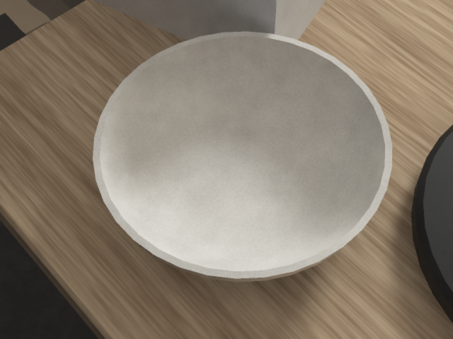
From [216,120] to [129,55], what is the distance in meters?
0.066

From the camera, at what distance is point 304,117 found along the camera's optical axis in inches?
13.59

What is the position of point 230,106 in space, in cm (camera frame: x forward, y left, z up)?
(35.2, -0.2, 3.1)

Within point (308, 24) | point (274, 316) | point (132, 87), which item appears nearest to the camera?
point (274, 316)

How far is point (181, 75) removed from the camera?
1.131 ft

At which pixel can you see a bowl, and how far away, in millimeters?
[242,156], 340 millimeters

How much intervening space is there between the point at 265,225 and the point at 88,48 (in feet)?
0.466

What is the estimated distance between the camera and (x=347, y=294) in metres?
0.306

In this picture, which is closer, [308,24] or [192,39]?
[192,39]

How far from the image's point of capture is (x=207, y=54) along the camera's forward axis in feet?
1.131

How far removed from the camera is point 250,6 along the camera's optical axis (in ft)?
1.108

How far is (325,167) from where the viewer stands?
1.091 ft

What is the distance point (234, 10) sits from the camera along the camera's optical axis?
1.136 feet

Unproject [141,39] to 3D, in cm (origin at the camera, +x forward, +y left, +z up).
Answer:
(38.6, 4.5, 7.0)

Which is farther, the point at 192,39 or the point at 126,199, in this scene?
the point at 192,39

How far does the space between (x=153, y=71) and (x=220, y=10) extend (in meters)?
0.047

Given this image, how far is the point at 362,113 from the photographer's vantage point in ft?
1.066

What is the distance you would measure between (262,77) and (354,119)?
0.051m
